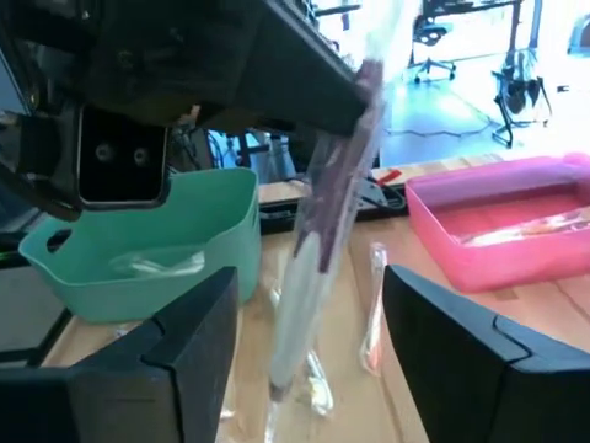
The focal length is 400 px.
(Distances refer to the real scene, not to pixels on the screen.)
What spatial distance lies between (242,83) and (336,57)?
0.090 ft

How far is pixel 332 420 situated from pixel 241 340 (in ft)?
0.45

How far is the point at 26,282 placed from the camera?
219.5 cm

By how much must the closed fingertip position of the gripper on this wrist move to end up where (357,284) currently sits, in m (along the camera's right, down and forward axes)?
(0.069, 0.060, 0.383)

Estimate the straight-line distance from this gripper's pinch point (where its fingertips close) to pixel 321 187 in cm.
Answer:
2.8

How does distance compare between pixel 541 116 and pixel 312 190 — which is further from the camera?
pixel 541 116

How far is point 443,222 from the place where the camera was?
0.58 meters

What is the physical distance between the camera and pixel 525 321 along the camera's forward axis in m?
0.41

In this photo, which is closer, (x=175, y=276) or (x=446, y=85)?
(x=175, y=276)

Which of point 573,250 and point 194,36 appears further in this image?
point 573,250

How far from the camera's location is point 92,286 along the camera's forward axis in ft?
1.46

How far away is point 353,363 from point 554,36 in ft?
14.64

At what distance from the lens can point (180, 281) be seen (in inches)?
17.31

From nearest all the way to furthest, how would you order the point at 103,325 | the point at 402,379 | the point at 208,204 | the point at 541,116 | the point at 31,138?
the point at 31,138 < the point at 402,379 < the point at 103,325 < the point at 208,204 < the point at 541,116

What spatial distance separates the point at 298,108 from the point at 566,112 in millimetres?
3850

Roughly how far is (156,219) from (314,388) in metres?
0.36

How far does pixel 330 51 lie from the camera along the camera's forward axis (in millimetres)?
113

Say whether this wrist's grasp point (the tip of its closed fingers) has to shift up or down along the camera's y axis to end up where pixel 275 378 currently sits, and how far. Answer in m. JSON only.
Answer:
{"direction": "down", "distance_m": 0.035}

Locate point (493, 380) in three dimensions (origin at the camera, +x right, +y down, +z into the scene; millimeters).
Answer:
(31, 25, 63)

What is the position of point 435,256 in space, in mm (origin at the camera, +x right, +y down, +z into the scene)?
(174, 43, 502)

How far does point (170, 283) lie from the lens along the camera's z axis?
17.40 inches

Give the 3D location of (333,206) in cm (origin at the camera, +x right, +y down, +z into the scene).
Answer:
(1.1, -0.4, 11.3)

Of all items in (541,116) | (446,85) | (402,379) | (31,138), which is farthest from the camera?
(446,85)

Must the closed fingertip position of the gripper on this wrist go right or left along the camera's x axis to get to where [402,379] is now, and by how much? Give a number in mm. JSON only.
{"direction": "right", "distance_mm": 91}

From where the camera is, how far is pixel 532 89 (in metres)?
3.08

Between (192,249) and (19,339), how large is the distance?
5.533 feet

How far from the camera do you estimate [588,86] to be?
140.81 inches
